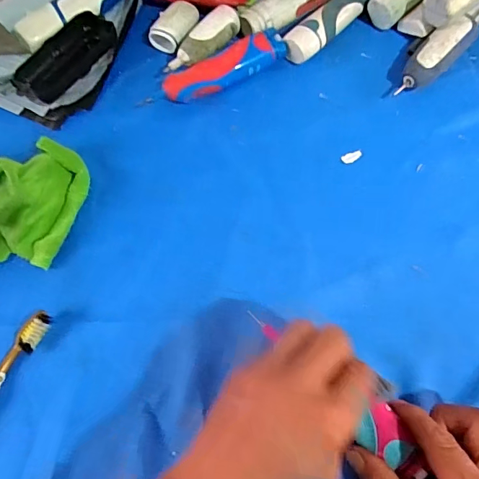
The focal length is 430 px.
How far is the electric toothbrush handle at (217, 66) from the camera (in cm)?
42.9
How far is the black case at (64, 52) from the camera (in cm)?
44.8
